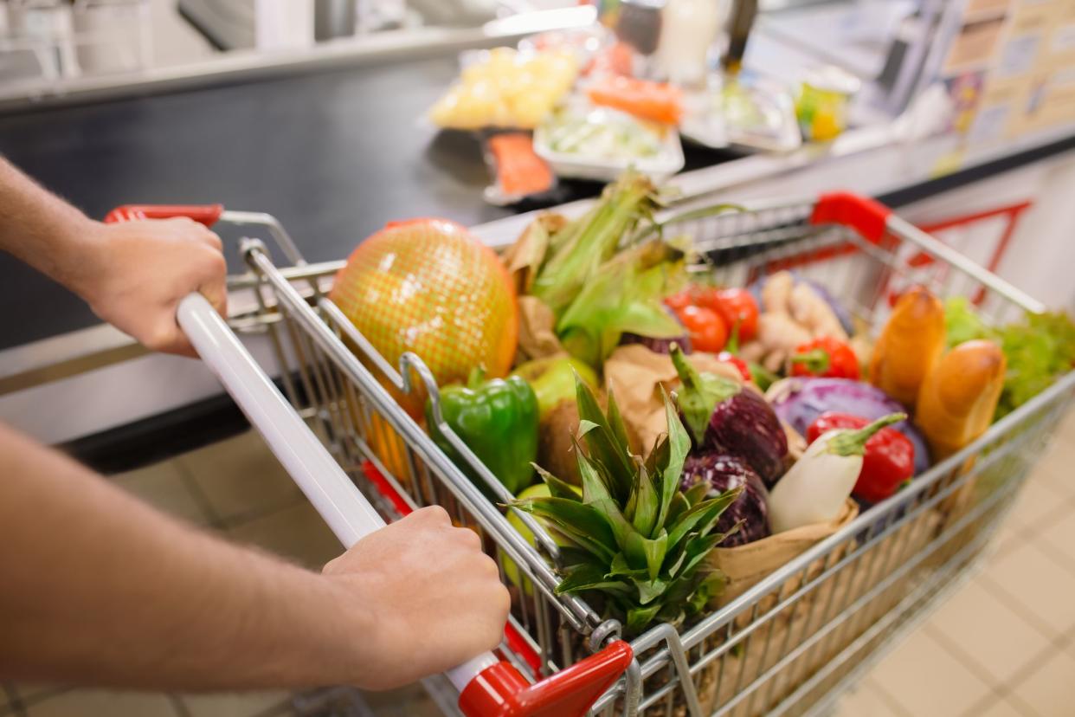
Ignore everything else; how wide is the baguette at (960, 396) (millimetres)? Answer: 68 millimetres
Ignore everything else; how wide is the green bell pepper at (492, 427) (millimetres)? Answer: 85 millimetres
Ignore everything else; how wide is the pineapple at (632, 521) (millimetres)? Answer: 132 millimetres
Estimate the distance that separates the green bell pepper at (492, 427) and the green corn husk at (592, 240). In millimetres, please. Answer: 252 millimetres
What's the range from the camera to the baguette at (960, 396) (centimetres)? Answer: 102.9 centimetres
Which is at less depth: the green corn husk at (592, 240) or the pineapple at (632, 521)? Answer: The pineapple
